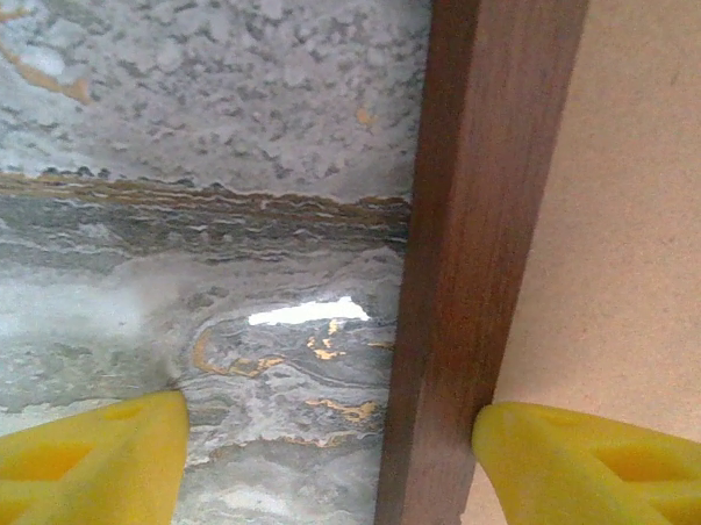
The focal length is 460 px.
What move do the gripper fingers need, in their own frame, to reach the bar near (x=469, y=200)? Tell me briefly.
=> 18 millimetres to the right, 49 millimetres up and 7 millimetres back, gripper frame.
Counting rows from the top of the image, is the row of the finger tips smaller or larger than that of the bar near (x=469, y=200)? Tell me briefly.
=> The row number is larger for the finger tips.
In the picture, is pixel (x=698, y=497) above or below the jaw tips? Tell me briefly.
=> In the picture, pixel (x=698, y=497) is below the jaw tips.
